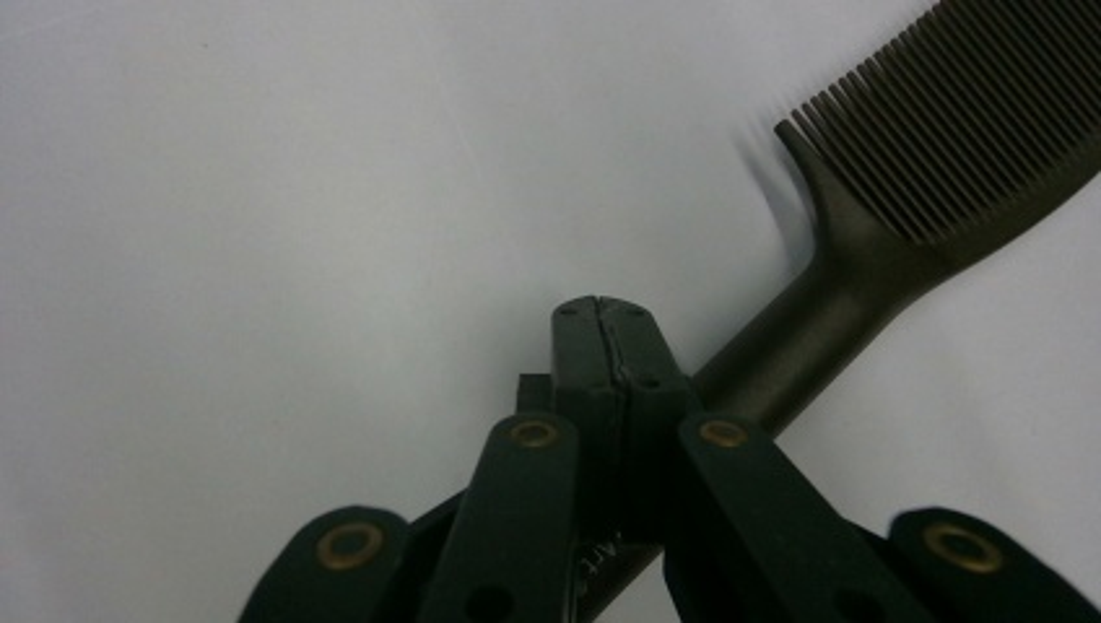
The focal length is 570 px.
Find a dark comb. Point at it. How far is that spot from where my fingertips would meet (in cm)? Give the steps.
Where the fingertips would meet: pixel (594, 343), depth ≈ 11.2 cm
Dark comb: pixel (946, 144), depth ≈ 11.0 cm
Ahead = object depth - fingertip depth = 11.0 - 11.2 = -0.2 cm
Right of the fingertips ≈ 6.9 cm
Down from the fingertips ≈ -3.9 cm
Total distance = √(ahead² + right² + down²) = √((-0.2)² + 6.9² + (-3.9)²) = 7.9 cm
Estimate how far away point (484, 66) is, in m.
0.119
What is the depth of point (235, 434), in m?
0.111
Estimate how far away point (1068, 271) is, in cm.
12.7
